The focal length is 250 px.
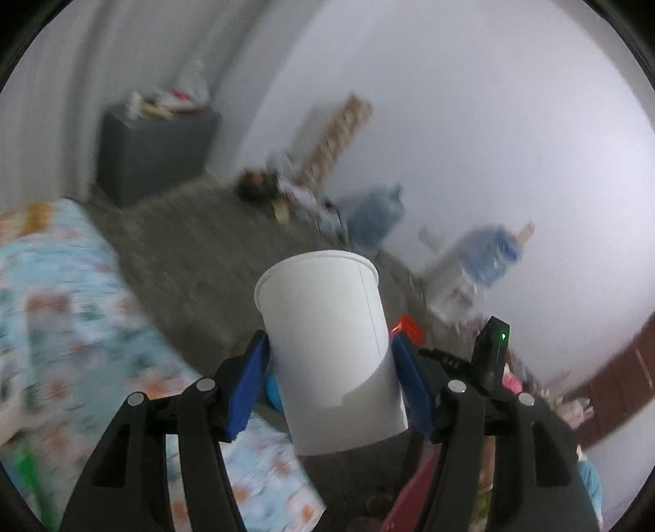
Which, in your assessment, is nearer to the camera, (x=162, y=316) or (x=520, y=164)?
(x=162, y=316)

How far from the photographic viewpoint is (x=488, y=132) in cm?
113.9

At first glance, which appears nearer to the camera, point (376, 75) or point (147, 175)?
point (147, 175)

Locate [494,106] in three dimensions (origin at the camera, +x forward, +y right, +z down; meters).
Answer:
(1.029, 1.037, -1.026)

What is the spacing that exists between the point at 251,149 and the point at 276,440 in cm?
145.3

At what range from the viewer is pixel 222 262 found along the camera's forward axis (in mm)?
956

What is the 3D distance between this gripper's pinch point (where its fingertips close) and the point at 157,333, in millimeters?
209

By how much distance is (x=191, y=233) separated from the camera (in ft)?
3.119

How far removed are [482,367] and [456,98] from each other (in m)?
1.611

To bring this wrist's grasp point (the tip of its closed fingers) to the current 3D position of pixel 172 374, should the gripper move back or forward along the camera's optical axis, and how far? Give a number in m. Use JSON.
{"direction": "forward", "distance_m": 0.070}

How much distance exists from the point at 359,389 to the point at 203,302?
835mm

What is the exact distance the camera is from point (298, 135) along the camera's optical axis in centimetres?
159.8

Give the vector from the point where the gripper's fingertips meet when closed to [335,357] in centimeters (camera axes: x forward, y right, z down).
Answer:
(-3.6, 0.4, -0.2)

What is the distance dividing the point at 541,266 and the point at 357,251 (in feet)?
4.561

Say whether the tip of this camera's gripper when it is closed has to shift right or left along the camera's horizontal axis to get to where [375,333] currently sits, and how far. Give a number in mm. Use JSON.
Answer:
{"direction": "right", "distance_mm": 21}

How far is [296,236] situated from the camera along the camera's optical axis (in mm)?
1340

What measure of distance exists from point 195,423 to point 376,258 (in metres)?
1.637

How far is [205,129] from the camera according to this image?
3.186ft

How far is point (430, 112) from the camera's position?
1211 mm

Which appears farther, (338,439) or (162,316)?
(162,316)

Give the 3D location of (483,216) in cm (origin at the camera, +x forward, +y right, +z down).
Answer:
(140.8, 104.2, -37.6)

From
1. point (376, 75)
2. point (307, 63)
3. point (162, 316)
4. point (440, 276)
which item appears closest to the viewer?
point (162, 316)

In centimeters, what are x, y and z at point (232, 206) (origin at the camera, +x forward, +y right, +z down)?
(121.2, -48.3, -34.5)

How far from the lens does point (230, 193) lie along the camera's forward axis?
127.6 cm

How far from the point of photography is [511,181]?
1.217 metres

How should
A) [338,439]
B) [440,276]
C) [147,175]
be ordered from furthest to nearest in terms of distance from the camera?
[440,276], [147,175], [338,439]

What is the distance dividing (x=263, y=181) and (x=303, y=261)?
130.9 centimetres
